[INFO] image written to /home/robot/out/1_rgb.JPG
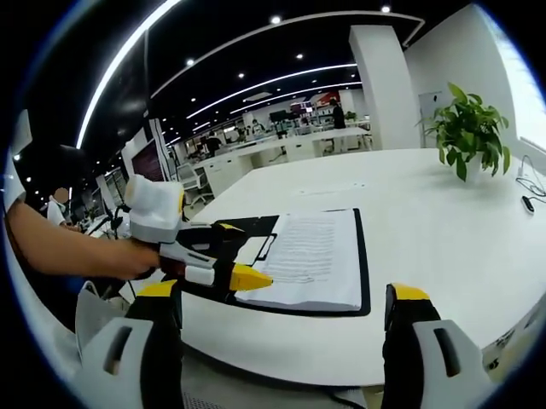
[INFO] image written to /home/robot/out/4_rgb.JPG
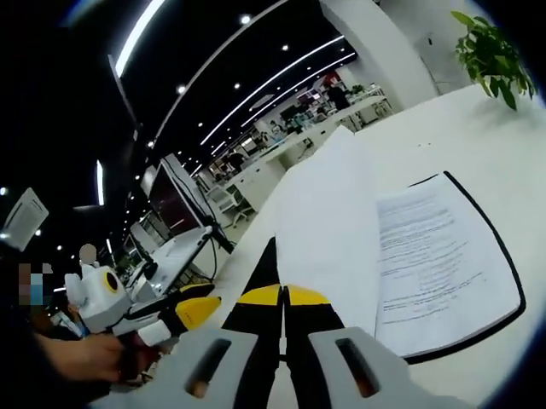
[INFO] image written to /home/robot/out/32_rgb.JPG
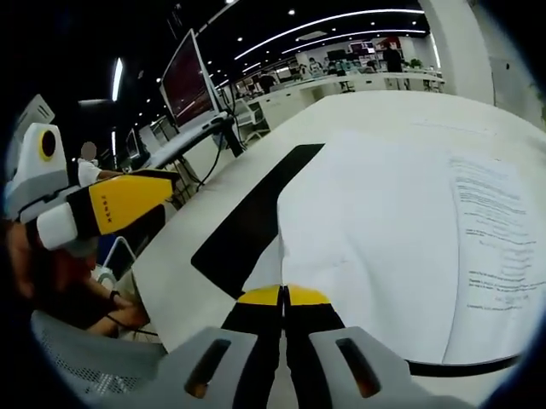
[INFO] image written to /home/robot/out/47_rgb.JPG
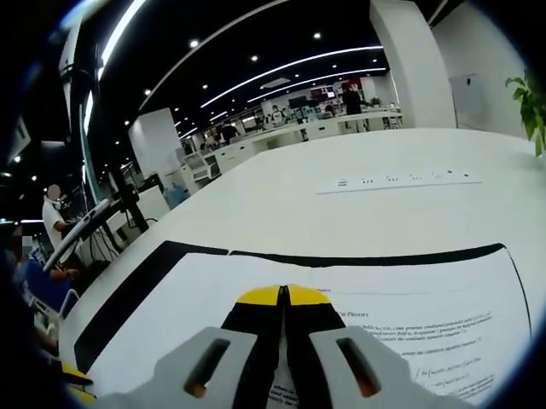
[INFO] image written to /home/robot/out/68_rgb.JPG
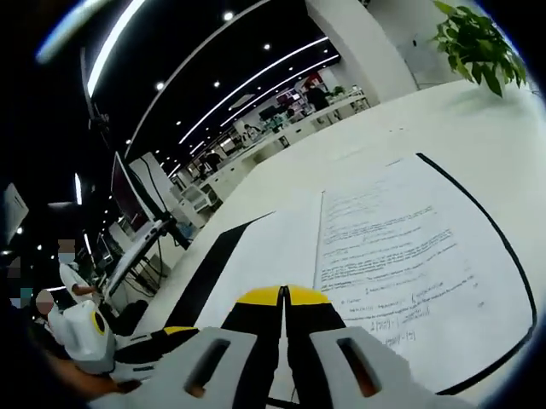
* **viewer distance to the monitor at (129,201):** 0.42 meters
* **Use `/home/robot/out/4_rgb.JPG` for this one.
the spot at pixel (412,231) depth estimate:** 0.22 meters
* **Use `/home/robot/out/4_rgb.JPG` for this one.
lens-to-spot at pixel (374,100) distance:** 1.90 meters
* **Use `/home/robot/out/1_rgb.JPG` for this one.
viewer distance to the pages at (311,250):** 0.36 meters
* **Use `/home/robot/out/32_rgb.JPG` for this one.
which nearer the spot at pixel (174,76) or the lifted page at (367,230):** the lifted page at (367,230)
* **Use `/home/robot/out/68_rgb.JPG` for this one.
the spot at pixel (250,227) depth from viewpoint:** 0.38 meters
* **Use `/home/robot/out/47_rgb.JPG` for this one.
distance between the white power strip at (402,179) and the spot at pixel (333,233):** 0.16 meters
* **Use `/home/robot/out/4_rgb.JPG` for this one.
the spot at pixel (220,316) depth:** 0.34 meters
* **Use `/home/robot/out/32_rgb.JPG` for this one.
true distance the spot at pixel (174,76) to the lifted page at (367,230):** 0.60 meters
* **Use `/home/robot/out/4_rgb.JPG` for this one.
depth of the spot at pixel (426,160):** 0.32 meters
